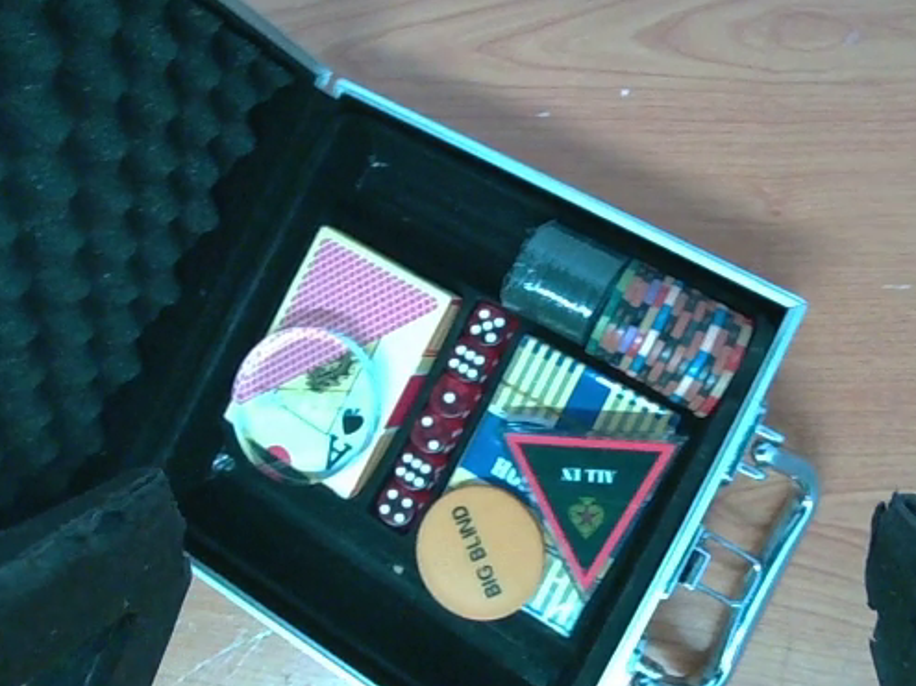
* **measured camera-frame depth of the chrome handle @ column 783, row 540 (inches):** 11
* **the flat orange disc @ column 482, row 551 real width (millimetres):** 49
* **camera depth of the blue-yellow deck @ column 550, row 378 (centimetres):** 27
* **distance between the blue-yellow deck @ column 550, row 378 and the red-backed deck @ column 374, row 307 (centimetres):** 8
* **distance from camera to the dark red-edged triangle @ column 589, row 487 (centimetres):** 26
